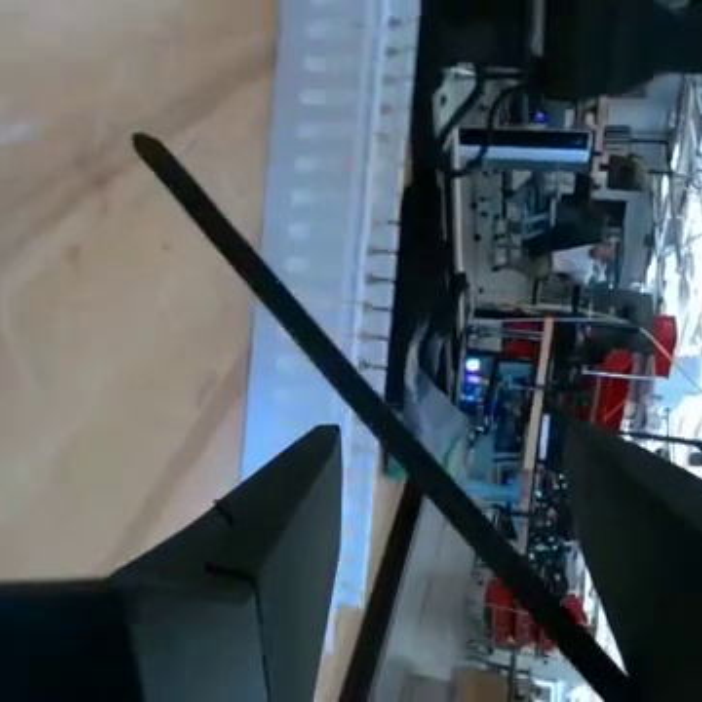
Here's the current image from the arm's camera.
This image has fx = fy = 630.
fingertips → the white slotted plastic channel seen at <336, 117> ... 0.194 m
